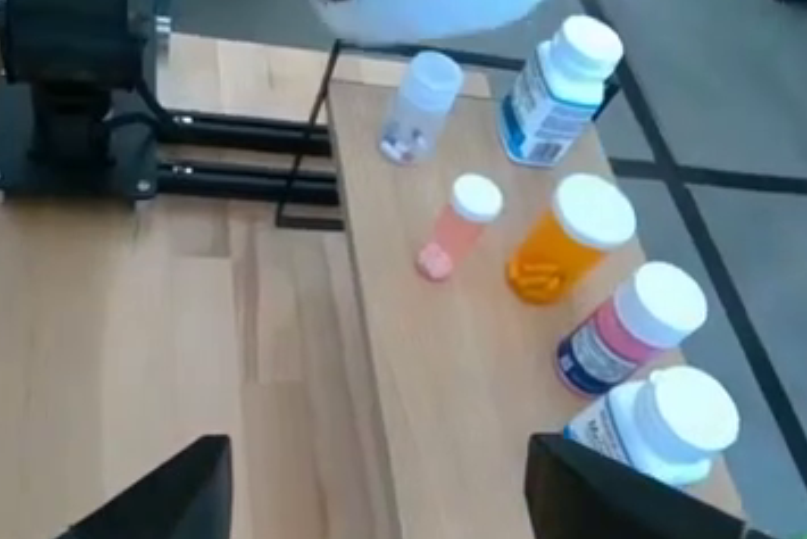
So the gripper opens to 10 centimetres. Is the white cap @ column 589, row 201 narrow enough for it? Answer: yep
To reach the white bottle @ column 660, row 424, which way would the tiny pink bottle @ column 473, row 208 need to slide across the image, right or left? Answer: right
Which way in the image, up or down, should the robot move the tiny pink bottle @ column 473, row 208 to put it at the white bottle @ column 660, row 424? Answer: down
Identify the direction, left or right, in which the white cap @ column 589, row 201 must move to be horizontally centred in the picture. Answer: left
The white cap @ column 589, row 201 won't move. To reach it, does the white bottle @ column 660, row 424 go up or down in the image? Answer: up
